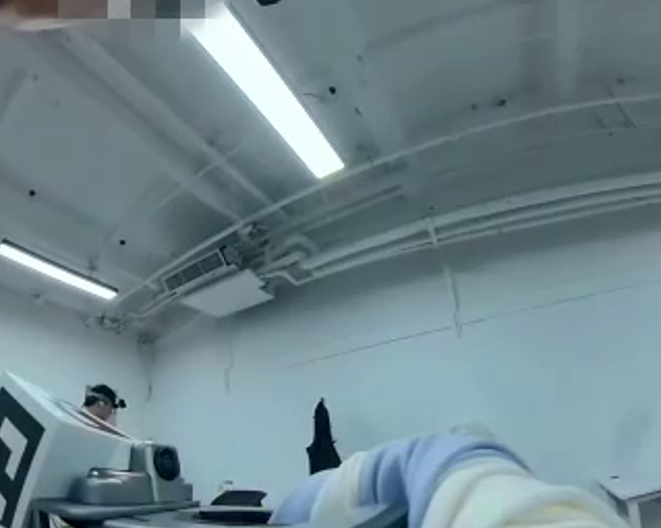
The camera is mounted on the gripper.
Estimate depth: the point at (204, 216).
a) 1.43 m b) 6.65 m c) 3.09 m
c
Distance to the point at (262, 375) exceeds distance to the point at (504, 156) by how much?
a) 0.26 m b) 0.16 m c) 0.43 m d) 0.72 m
d
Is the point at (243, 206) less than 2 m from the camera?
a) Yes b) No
b
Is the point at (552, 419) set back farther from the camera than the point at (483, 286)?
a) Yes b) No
b
